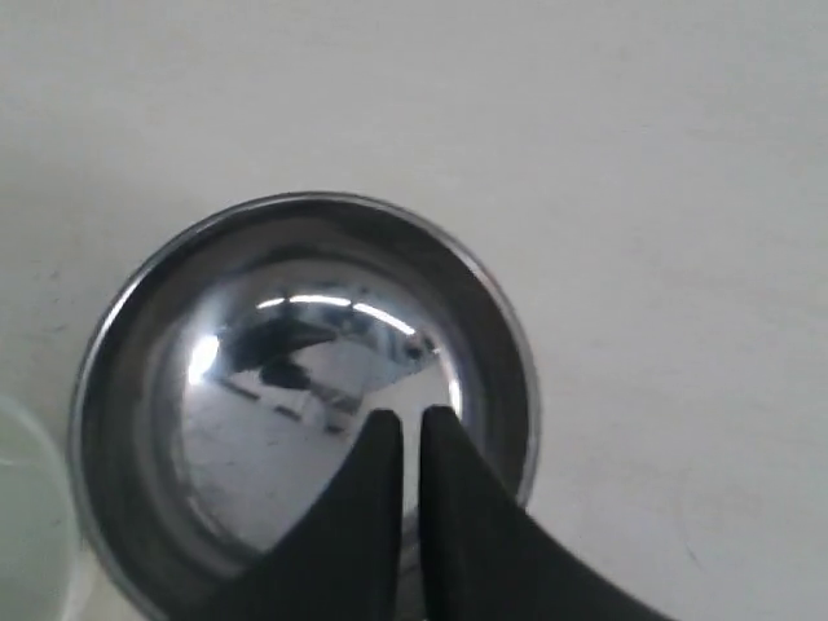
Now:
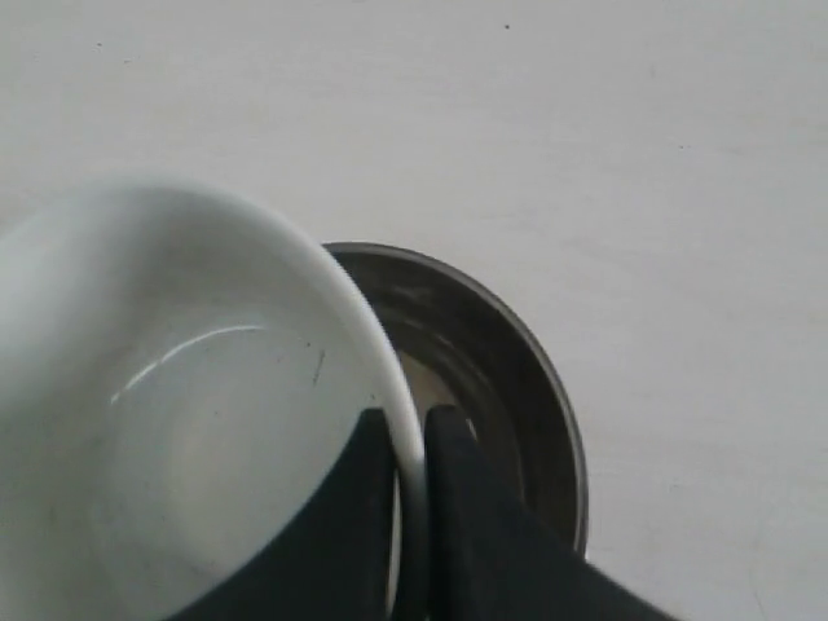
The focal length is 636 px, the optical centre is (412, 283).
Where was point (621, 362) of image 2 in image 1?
[577, 316]
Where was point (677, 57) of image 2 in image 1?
[661, 41]
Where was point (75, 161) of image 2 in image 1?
[73, 74]
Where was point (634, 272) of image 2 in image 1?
[598, 236]
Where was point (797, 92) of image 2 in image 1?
[765, 87]
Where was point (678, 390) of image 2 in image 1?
[624, 344]
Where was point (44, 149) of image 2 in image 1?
[42, 59]
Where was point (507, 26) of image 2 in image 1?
out of view
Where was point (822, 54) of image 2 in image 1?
[792, 55]
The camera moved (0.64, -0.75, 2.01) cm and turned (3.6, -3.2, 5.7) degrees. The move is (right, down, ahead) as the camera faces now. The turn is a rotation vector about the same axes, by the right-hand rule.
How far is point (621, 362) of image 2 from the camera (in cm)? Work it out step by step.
Match in image 1: (577, 316)
Lens distortion: small
With the camera's turn undone = (577, 316) rotated by (-3.6, 3.2, -5.7) degrees = (621, 338)
Disparity in y = 338 − 362 = -24 px
Pixels from centre = 338 − 283 = 55 px
Depth = (focal length × move down − pixels from centre × move ahead) ÷ disparity = (636 × (-0.75) − 55 × 2.01) ÷ (-24) = (-477 − 110.55) ÷ (-24) = -587.55 ÷ (-24) = 24.5 cm
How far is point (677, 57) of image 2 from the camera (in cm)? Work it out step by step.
Match in image 1: (661, 41)
Lens distortion: small
With the camera's turn undone = (661, 41) rotated by (-3.6, 3.2, -5.7) degrees = (673, 56)
Disparity in x = 673 − 677 = -4 px, too small to triangulate
Depth by eye ≈ 29.7 cm
